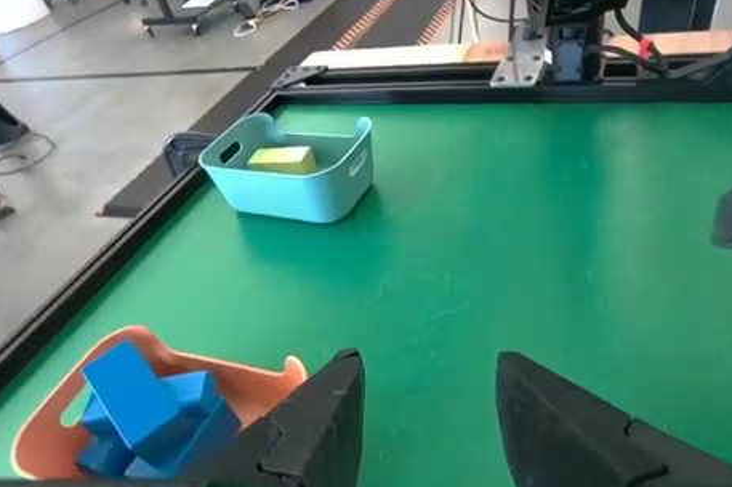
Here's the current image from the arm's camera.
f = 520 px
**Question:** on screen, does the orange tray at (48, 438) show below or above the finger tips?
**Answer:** below

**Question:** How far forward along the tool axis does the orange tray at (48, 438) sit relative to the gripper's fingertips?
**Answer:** about 5.9 in

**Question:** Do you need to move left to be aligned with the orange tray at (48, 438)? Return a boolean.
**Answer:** true

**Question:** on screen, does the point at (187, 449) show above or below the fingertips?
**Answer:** below

